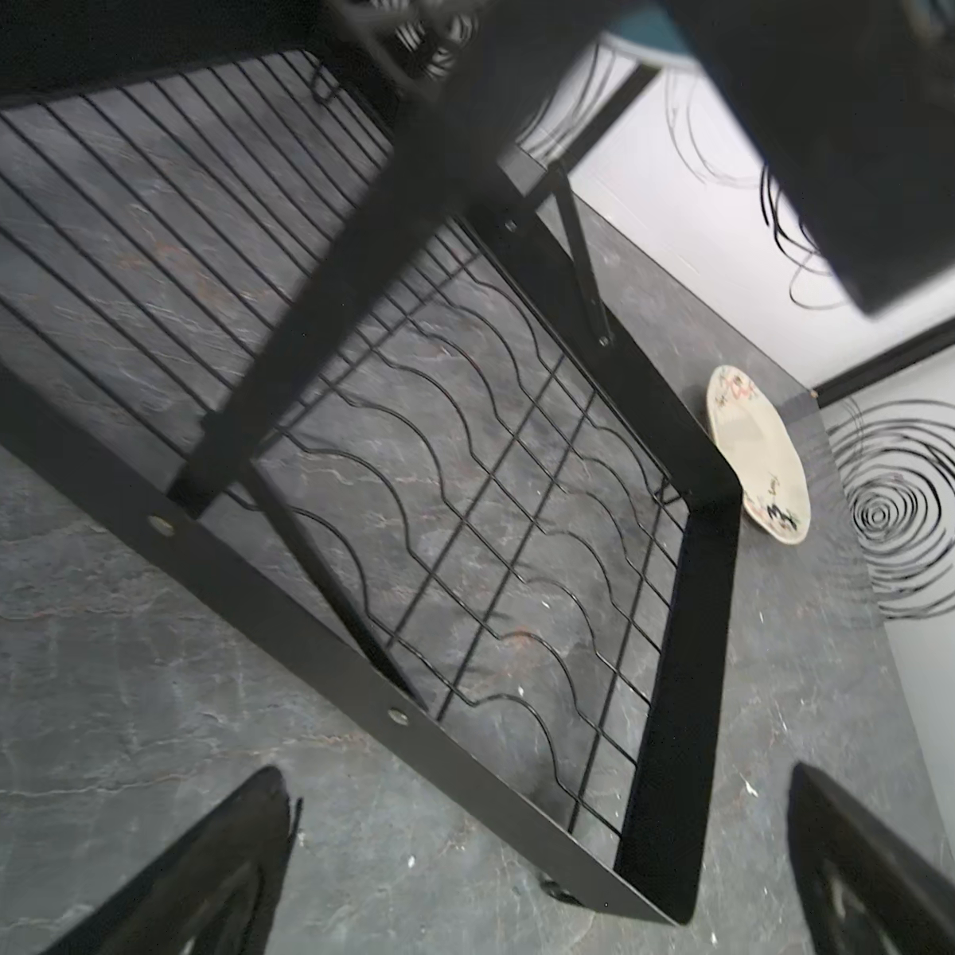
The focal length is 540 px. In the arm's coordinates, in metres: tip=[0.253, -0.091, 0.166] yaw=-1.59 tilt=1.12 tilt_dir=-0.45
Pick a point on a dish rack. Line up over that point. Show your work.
Dish rack: pixel (380, 435)
Going straight down, the gripper lands at: (256, 797)
Gap right in the image ≈ 0.025 m
Gap up in the image ≈ 0.160 m
Image right, in the arm's axes = (cos(yaw), sin(yaw)) = (cos(-1.59), sin(-1.59)) = (-0.019, -1.000)
Image up, in the arm's axes = (-sin(yaw), cos(yaw)) = (1.000, -0.019)
Move = gap right · image right + gap up · image up = 0.025 · (-0.019, -1.000) + 0.160 · (1.000, -0.019) = (0.160, -0.028) m
New position = tip + move = (0.253, -0.091) + (0.160, -0.028) = (0.413, -0.119) m
Distance to move = √(0.160² + (-0.028)²) = 0.162 m
Lined up already (within 0.02 m)? 0.162 ≥ 0.02, so no
